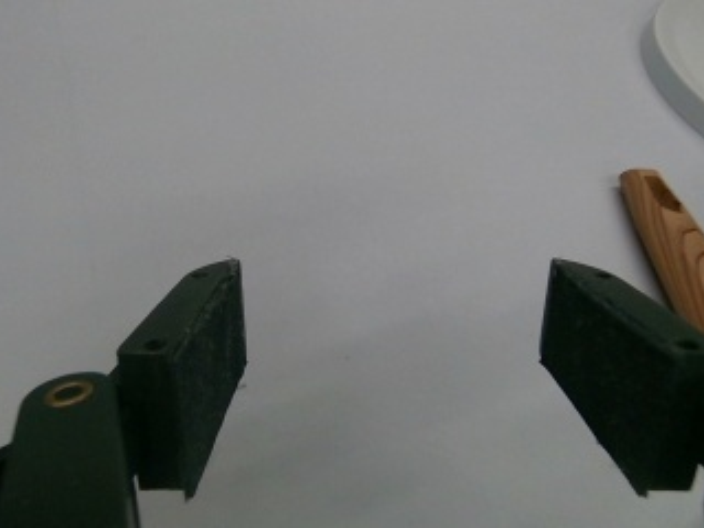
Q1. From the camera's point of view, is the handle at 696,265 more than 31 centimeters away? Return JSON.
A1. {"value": false}

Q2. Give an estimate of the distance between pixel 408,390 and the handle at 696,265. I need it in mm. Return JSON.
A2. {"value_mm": 107}

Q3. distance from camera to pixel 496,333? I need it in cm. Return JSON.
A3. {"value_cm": 15.9}

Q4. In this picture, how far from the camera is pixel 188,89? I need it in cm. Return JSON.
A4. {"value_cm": 22.0}

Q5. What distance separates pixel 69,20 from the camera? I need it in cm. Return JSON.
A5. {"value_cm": 24.5}

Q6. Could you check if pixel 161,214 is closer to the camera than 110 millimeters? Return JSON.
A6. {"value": false}

